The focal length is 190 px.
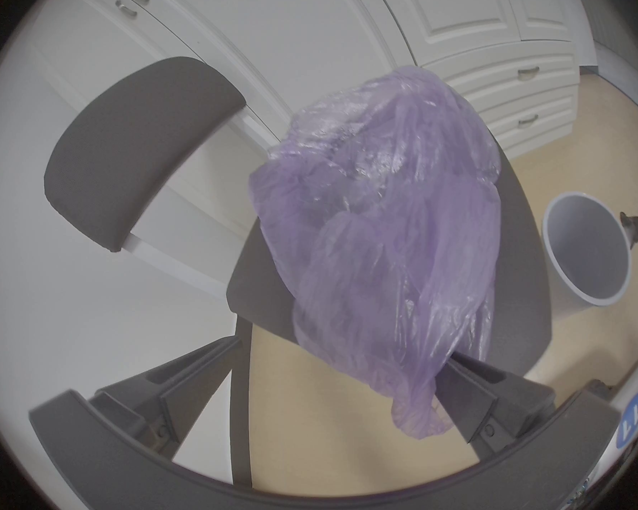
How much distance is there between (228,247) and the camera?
884 millimetres

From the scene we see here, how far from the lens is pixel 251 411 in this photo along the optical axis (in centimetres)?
61.7

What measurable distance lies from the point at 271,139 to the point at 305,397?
0.776m

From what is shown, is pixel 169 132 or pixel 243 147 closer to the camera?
pixel 169 132

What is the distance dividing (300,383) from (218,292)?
19.69 inches

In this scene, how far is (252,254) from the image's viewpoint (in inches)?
10.76

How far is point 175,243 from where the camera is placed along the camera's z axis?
0.647 meters

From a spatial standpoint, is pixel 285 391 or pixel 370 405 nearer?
pixel 370 405

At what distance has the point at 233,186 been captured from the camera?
21.16 inches

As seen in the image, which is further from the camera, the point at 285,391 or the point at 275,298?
the point at 285,391

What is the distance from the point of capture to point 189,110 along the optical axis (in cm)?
22.2

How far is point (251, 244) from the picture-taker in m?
0.288

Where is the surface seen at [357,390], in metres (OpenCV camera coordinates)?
(0.112, 0.400, 0.469)

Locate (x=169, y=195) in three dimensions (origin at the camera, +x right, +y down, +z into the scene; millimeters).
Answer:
(-583, -227, 583)

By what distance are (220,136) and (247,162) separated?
106mm

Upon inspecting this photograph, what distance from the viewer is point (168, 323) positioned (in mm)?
543

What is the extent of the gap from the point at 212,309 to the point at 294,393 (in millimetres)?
477

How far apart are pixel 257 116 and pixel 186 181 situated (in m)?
0.323

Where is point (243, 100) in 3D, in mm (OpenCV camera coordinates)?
(-162, -329, 305)

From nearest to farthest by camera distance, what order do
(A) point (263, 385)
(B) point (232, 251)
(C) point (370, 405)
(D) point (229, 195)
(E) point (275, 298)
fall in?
(E) point (275, 298)
(C) point (370, 405)
(D) point (229, 195)
(A) point (263, 385)
(B) point (232, 251)

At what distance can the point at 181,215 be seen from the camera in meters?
0.663

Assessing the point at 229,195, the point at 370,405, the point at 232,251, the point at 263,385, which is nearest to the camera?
the point at 370,405

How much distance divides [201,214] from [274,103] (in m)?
0.602
